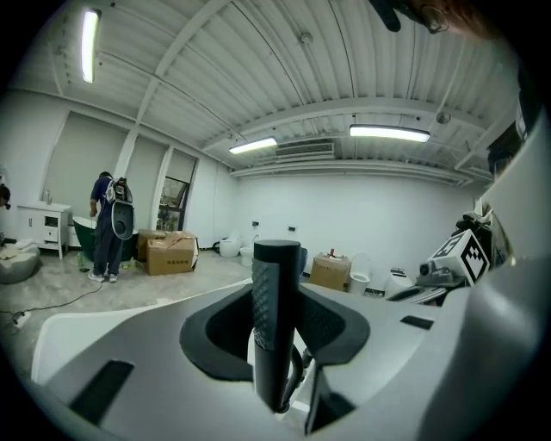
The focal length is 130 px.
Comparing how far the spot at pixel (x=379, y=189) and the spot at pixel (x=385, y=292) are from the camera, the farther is the spot at pixel (x=379, y=189).
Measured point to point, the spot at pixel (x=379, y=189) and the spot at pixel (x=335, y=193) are 99 cm apart.
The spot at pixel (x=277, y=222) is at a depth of 343 cm.
